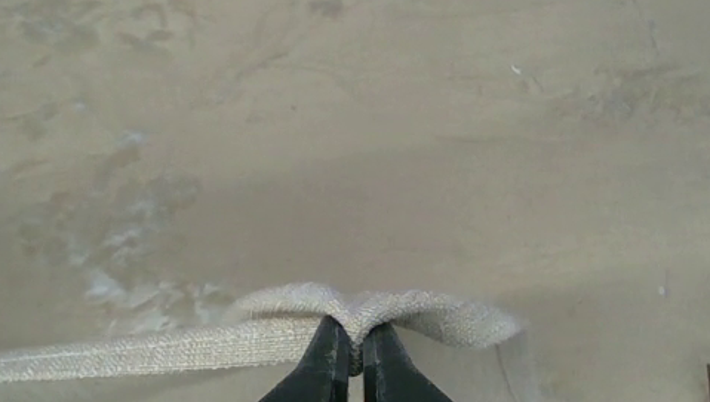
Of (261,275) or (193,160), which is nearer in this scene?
(261,275)

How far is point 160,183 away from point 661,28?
33.9cm

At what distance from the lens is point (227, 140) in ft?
1.416

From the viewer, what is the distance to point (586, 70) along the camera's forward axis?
416 millimetres

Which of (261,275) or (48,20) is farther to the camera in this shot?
(48,20)

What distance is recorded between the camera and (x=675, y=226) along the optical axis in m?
0.378

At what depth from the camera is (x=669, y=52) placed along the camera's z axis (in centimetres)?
41.3

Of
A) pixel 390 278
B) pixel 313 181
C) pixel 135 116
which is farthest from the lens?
pixel 135 116

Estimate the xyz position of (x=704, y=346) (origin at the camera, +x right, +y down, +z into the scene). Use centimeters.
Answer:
(19.8, 8.2, 35.4)

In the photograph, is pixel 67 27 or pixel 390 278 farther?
pixel 67 27

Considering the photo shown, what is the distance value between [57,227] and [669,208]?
1.270 feet

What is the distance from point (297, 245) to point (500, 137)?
5.68 inches

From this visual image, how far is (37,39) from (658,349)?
463 millimetres

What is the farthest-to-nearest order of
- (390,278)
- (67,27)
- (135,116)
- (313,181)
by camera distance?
1. (67,27)
2. (135,116)
3. (313,181)
4. (390,278)

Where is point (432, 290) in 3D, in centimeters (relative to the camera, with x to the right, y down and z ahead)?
(4.6, 5.4, 38.3)

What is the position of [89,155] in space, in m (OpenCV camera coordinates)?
(-0.179, -0.030, 0.441)

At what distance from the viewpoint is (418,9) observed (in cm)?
44.5

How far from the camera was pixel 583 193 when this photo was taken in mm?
391

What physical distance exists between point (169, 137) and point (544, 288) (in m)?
0.261

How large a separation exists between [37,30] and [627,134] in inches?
16.26

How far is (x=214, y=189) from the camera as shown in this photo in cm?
42.2

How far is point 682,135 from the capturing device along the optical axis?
39.5 centimetres

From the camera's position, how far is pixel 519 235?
38.8 centimetres
